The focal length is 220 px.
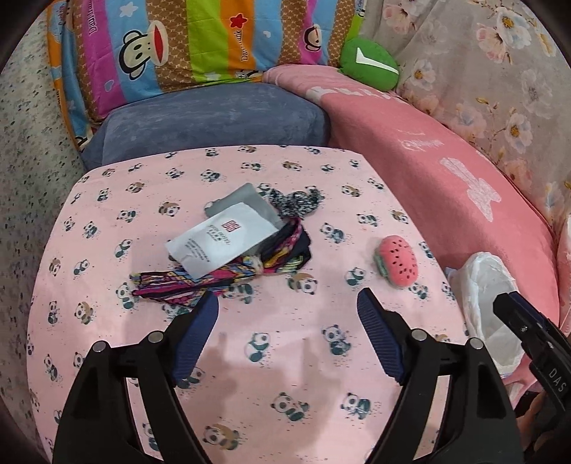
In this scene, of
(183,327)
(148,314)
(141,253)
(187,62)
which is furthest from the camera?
(187,62)

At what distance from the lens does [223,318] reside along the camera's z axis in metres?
0.213

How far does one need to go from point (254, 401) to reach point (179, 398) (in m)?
0.076

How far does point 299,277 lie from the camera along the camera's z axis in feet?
0.849

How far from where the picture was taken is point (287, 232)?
0.240 metres

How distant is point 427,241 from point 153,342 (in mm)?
591

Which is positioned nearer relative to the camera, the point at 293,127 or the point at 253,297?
the point at 253,297

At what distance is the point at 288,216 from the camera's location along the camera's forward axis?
300 millimetres

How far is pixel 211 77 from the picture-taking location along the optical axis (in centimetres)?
69.1

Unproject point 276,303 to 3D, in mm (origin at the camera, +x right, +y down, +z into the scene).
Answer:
(-11, 79, 234)

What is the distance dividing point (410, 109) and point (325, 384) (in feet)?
3.564

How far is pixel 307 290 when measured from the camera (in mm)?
250

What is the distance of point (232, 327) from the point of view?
210 mm

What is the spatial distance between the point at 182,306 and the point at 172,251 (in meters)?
0.061

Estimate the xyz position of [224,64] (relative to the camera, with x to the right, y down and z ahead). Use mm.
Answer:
(-245, -663, 656)

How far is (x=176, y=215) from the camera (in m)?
0.288

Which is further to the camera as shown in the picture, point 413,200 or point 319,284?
point 413,200

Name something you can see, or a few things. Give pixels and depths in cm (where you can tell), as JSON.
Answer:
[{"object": "multicoloured patterned scarf", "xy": [228, 271], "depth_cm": 21.9}, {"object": "green round cushion", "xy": [369, 64], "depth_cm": 85.6}, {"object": "white bag", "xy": [489, 303]}, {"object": "grey pouch", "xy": [246, 202], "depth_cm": 27.9}, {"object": "pink panda-print table", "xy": [250, 375], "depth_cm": 18.1}, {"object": "blue cushion", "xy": [214, 118], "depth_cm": 51.8}]
